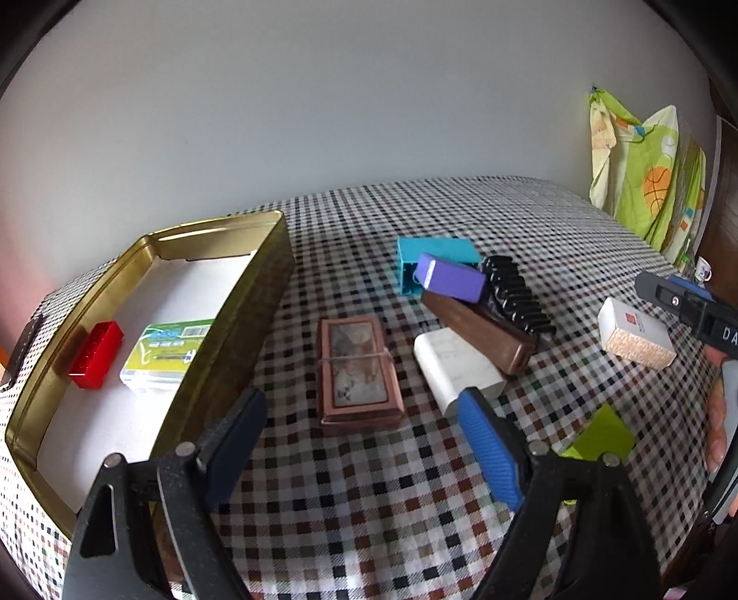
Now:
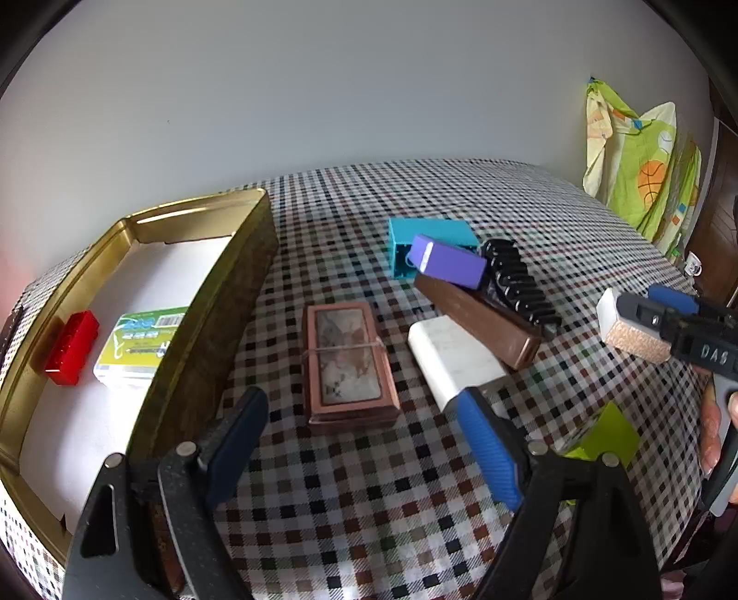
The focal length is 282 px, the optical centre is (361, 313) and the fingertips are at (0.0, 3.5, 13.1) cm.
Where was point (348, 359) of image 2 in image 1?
[357, 367]
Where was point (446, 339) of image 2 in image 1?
[448, 349]
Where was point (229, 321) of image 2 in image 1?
[249, 333]
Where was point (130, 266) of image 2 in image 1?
[152, 281]
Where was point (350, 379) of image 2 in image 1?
[359, 385]
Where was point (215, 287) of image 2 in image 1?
[238, 302]
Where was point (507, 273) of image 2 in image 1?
[505, 287]
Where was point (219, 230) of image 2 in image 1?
[239, 249]
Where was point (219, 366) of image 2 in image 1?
[241, 373]
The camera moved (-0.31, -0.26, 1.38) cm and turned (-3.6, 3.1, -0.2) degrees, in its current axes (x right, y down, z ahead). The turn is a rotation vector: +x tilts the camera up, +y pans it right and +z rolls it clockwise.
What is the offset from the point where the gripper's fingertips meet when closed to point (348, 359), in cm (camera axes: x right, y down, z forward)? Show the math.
Match in image 1: (357, 367)
Lens distortion: small
Without the rotation = (357, 367) rotated by (3.6, -3.1, 0.2) degrees = (342, 349)
Parallax in y = 349 − 359 = -10 px
Pixels from centre = 349 − 313 = 36 px
Depth = (focal length × move down − pixels from centre × move ahead) ÷ parallax = (282 × (-0.26) − 36 × 1.38) ÷ (-10) = (-73.32 − 49.68) ÷ (-10) = -123 ÷ (-10) = 12.3 cm
Right of the camera = (x − centre x) × depth ÷ focal length = (348 − 361) × 12.3 ÷ 282 = -0.6 cm
Down from the camera = (y − centre y) × depth ÷ focal length = (359 − 313) × 12.3 ÷ 282 = 2.0 cm
From the fingertips = (right, down, depth) − fingertips = (-0.6, 2.0, 12.3) − (0.0, 3.5, 13.1) = (-0.6, -1.5, -0.8) cm
Would closing now pinch that exact spot? maybe
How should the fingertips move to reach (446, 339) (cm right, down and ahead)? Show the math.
Match in image 1: (448, 349)
Lens distortion: small
Without the rotation = (448, 349) rotated by (3.6, -3.1, 0.2) degrees = (431, 331)
Parallax in x = 431 − 446 = -15 px
Pixels from centre = 431 − 361 = 70 px
Depth = (focal length × move right − pixels from centre × move ahead) ÷ parallax = (282 × (-0.31) − 70 × 1.38) ÷ (-15) = (-87.42 − 96.6) ÷ (-15) = -184.02 ÷ (-15) = 12.3 cm
Right of the camera = (x − centre x) × depth ÷ focal length = (446 − 361) × 12.3 ÷ 282 = 3.7 cm
Down from the camera = (y − centre y) × depth ÷ focal length = (339 − 313) × 12.3 ÷ 282 = 1.1 cm
From the fingertips = (right, down, depth) − fingertips = (3.7, 1.1, 12.3) − (0.0, 3.5, 13.1) = (3.7, -2.4, -0.8) cm
Would closing now pinch that exact spot? no
